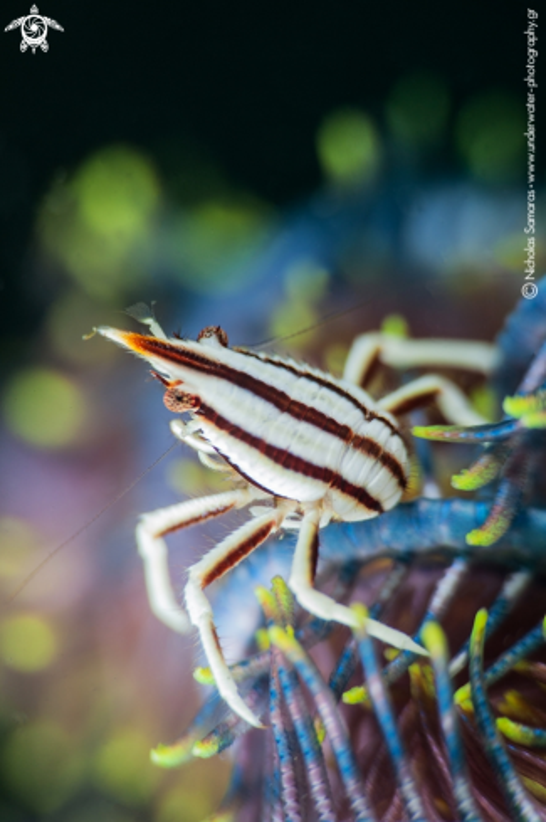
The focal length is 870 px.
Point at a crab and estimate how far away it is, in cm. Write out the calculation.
Position in the image: (284, 459)
Endpoints: (153, 611), (395, 338)
Apparent span = √((395 - 153)² + (611 - 338)²) = 365 px
True span ≈ 1.3 cm
Distance = focal length · true span / apparent span = 870 · 1.3 / 365 = 3.1 cm
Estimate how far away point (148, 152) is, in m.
0.036
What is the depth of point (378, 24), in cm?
3.5
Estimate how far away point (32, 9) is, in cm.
3.4
